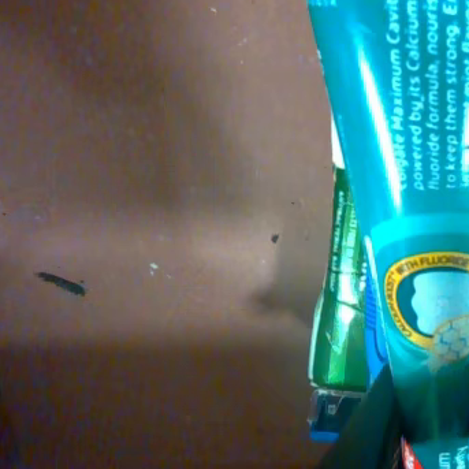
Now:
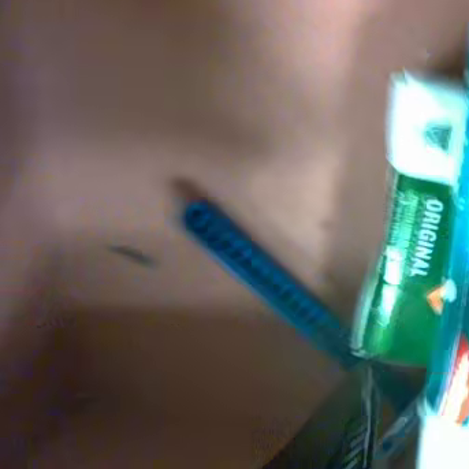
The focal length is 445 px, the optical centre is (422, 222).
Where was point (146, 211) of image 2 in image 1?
[72, 230]
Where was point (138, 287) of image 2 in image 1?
[69, 318]
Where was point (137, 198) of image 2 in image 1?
[60, 217]
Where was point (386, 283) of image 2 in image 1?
[337, 301]
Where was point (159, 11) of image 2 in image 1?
[69, 3]
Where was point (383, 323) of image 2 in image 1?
[339, 348]
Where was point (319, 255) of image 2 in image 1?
[268, 271]
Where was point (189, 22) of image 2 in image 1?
[104, 14]
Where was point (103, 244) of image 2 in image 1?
[25, 270]
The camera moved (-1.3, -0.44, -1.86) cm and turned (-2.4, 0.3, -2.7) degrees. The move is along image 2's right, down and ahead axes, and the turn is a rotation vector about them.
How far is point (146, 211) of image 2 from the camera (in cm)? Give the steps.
In image 1: (72, 230)
Lens distortion: too large to triangulate
Depth ≈ 15.5 cm
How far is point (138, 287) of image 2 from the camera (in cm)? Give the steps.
In image 1: (69, 318)
Lens distortion: too large to triangulate
Depth ≈ 16.4 cm
